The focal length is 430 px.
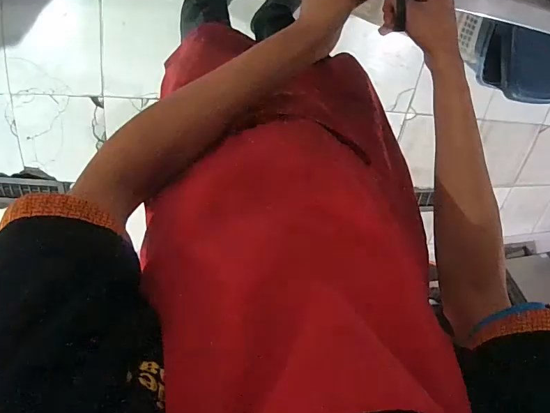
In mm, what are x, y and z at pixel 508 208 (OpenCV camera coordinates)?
(1339, 43, 2233)

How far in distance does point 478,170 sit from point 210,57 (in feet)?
1.17

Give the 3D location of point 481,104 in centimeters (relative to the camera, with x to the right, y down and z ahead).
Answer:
(91.1, -43.9, 171.2)

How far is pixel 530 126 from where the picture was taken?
184.3 cm

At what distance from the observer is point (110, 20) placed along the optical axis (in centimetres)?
126.7

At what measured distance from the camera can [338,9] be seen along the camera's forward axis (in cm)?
45.1

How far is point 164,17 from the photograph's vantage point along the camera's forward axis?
1251 millimetres

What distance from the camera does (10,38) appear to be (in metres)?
1.25

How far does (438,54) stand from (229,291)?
0.34 meters

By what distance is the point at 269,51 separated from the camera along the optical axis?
16.95 inches

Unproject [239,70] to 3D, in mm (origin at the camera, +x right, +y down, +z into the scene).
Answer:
(-38, -135, 417)

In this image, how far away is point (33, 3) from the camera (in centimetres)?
118.5

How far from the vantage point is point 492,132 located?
1824 mm

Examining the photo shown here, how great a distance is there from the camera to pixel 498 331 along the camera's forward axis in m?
0.35
